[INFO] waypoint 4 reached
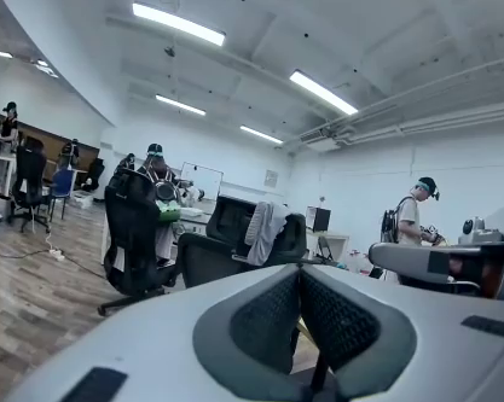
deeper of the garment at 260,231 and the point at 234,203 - the point at 234,203
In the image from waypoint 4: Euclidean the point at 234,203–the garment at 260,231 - 0.6 ft
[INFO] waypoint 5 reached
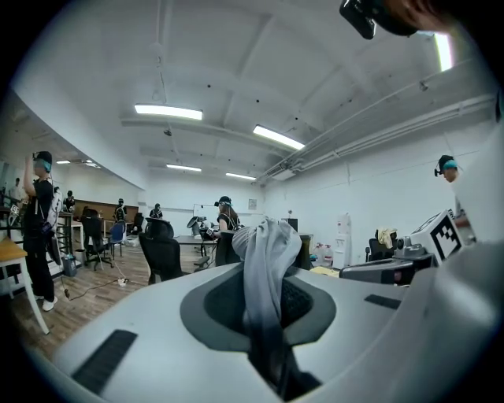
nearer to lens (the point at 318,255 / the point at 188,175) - the point at 318,255
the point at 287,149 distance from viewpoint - 11.6 ft
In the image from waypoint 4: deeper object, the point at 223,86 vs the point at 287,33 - the point at 223,86
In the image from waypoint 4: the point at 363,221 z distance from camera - 10.9 ft
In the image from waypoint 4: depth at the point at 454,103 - 5.1 ft
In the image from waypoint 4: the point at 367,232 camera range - 10.4 ft
